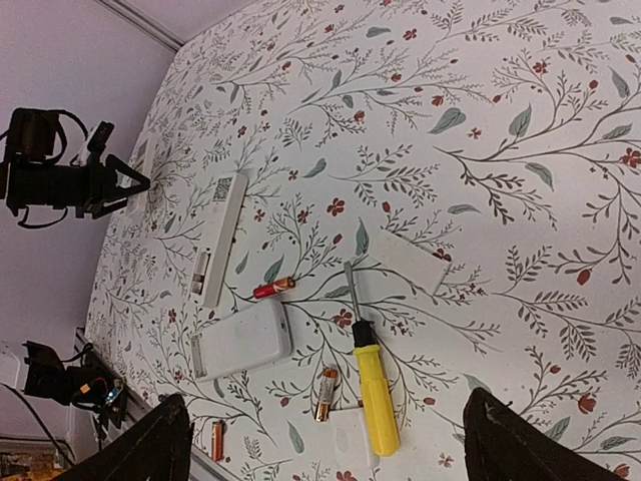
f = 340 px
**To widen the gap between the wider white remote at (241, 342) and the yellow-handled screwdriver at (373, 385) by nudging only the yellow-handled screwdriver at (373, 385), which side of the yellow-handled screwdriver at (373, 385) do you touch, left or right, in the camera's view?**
Left.

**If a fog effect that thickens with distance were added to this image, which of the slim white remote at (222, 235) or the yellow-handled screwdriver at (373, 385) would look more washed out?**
The slim white remote.

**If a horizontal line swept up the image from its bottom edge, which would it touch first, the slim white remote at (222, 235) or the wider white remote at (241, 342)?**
The wider white remote.

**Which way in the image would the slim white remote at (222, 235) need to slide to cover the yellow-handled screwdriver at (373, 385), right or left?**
Right.

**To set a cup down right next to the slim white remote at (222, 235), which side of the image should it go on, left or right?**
Left.

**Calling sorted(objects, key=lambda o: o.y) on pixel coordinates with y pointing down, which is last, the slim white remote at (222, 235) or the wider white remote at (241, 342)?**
The wider white remote.

